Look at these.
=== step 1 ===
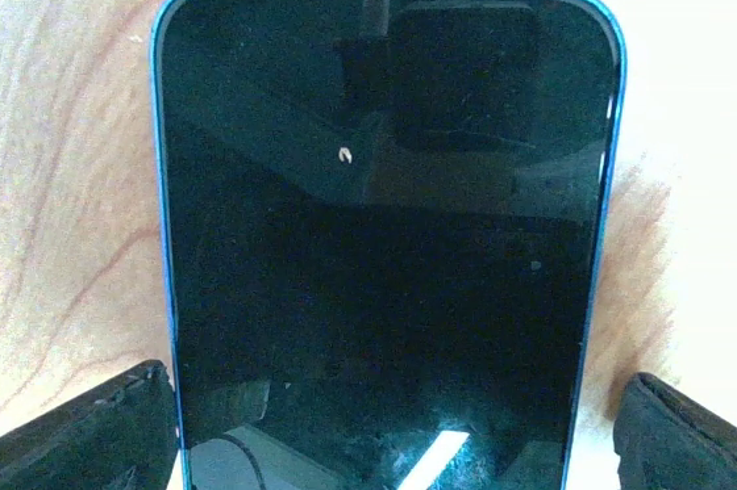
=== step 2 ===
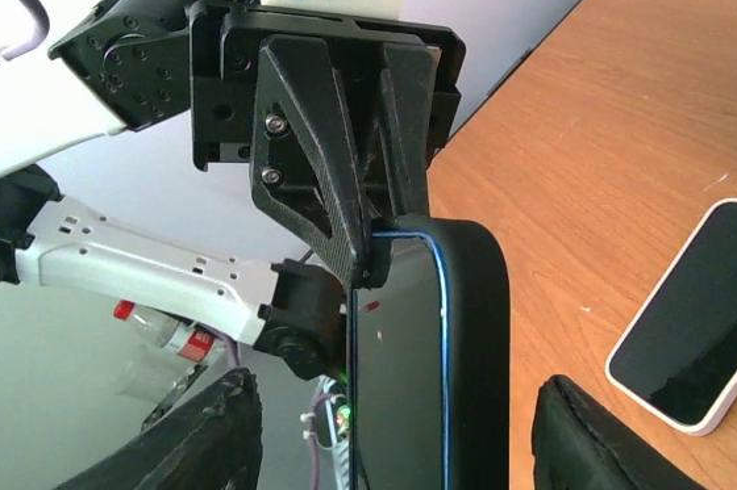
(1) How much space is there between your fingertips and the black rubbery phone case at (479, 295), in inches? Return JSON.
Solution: {"estimate_in": 0.9}
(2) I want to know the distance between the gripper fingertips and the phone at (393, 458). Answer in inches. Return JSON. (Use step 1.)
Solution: {"estimate_in": 0.5}
